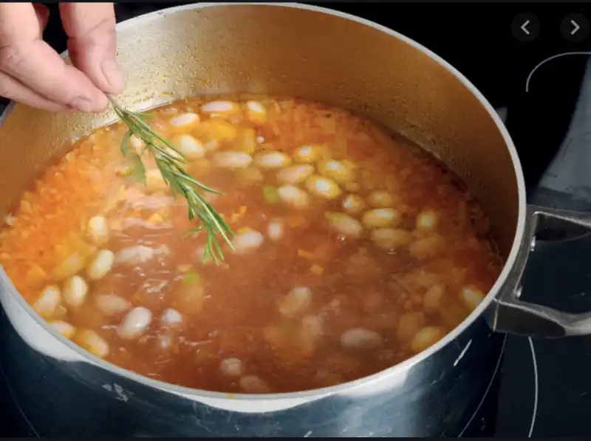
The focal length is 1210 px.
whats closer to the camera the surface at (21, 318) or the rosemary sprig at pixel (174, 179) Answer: The closer one is the surface at (21, 318).
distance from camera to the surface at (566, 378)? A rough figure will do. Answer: Somewhere near 50 cm.
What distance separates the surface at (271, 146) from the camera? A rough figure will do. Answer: Estimated at 58 cm.
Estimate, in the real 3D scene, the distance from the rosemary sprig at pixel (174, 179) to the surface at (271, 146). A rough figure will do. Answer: Straight line: 10 cm.
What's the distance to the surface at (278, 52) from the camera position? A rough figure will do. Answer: It's roughly 58 cm from the lens.
